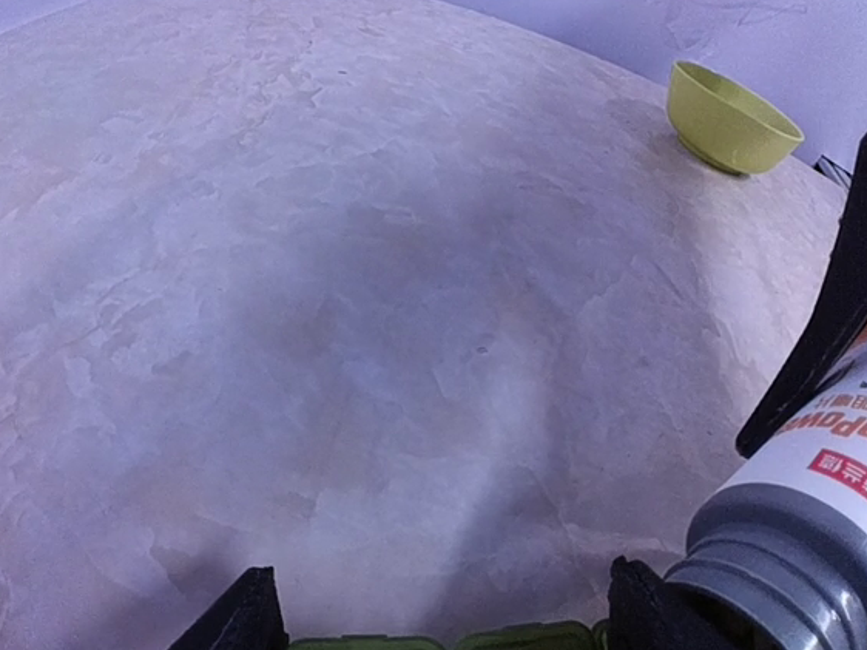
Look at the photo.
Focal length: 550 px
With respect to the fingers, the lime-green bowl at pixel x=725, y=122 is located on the right.
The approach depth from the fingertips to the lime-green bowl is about 0.272 m.
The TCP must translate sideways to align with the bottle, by 0.056 m to the right.
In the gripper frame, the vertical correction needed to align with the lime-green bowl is 0.070 m up.
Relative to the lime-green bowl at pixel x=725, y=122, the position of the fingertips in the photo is lower.
